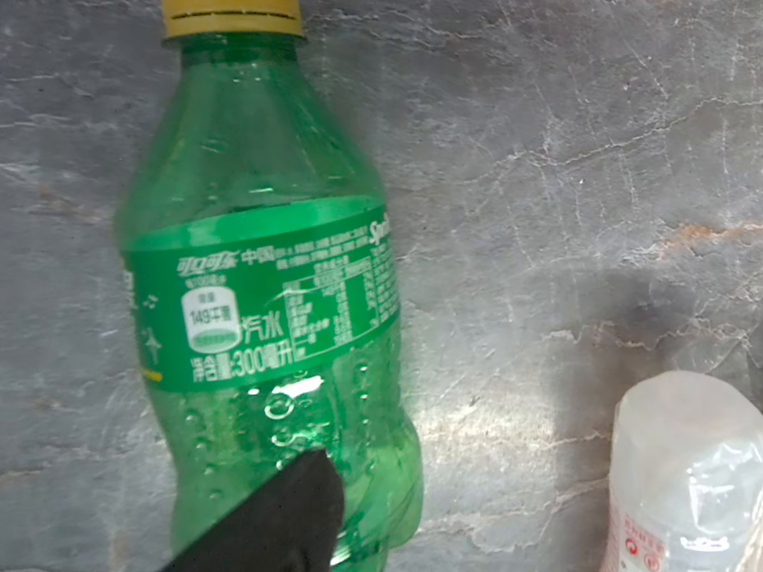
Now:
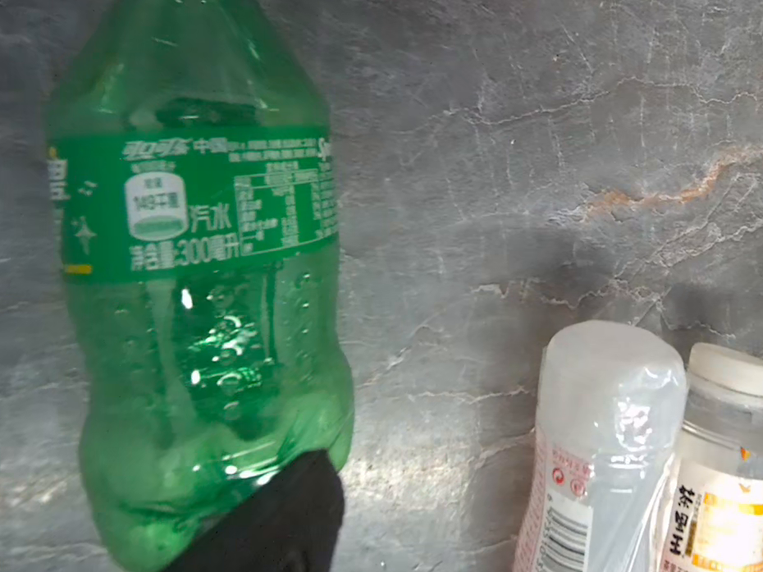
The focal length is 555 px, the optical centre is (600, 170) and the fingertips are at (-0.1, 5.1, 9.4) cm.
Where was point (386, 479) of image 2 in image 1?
[464, 523]
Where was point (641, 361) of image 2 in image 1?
[720, 431]
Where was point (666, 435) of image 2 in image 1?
[749, 509]
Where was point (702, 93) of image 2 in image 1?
out of view
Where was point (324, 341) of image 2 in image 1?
[389, 419]
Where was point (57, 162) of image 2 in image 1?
[125, 273]
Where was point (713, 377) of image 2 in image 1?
out of view
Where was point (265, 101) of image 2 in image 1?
[315, 194]
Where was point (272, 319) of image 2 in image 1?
[332, 410]
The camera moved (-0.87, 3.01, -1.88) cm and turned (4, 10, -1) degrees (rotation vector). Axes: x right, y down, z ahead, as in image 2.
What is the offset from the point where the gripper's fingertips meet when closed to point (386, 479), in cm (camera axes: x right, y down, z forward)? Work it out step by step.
Same point in image 1: (464, 523)
Lens distortion: small
Corrected for the turn = (464, 523) rotated by (-4, -10, 1) degrees = (338, 602)
Disparity in y = 602 − 479 = 123 px
Pixels from centre = 602 − 170 = 432 px
Depth = (focal length × move down − pixels from centre × move ahead) ÷ disparity = (555 × 3.01 − 432 × (-1.88)) ÷ 123 = (1670.55 − (-812.16)) ÷ 123 = 2482.71 ÷ 123 = 20.2 cm
Right of the camera ≈ -7.8 cm
Down from the camera ≈ 10.5 cm
Offset = (right, down, depth) − fingertips = (-7.8, 10.5, 20.2) − (-0.1, 5.1, 9.4) = (-7.7, 5.4, 10.8) cm
Between the fingers? no
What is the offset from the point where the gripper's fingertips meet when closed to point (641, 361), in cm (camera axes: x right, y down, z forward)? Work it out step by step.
Same point in image 1: (720, 431)
Lens distortion: small
Corrected for the turn = (720, 431) rotated by (-4, -10, 1) degrees = (619, 475)
Disparity in y = 475 − 361 = 114 px
Pixels from centre = 475 − 170 = 305 px
Depth = (focal length × move down − pixels from centre × move ahead) ÷ disparity = (555 × 3.01 − 305 × (-1.88)) ÷ 114 = (1670.55 − (-573.4)) ÷ 114 = 2243.95 ÷ 114 = 19.7 cm
Right of the camera ≈ 1.4 cm
Down from the camera ≈ 6.3 cm
Offset = (right, down, depth) − fingertips = (1.4, 6.3, 19.7) − (-0.1, 5.1, 9.4) = (1.5, 1.2, 10.3) cm
Between the fingers? no
